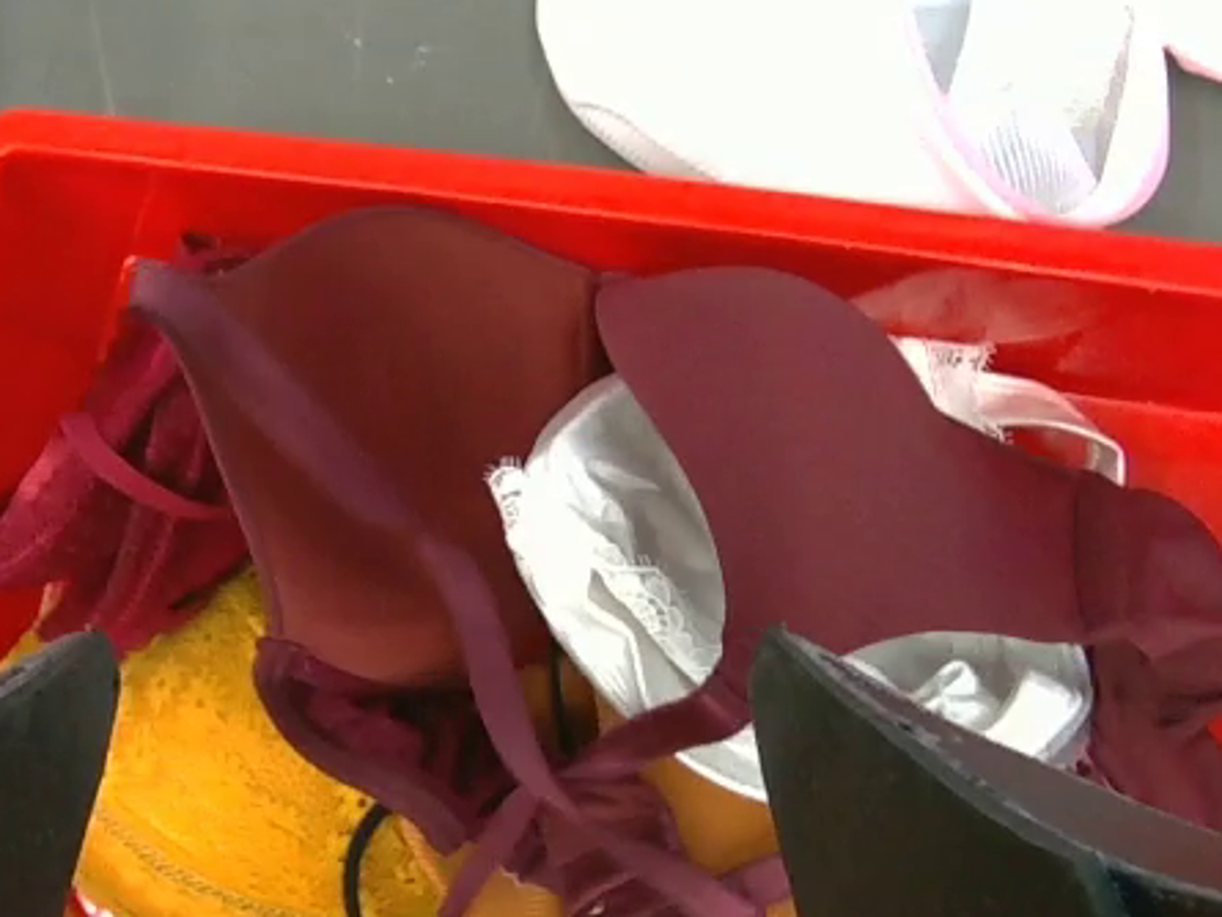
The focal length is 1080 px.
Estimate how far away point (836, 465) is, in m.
0.23
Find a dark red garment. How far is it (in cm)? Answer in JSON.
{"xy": [394, 350], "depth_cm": 28.1}
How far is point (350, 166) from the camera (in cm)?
30.3
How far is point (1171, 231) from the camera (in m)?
0.33
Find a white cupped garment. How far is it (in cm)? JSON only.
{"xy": [882, 20], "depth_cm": 25.0}
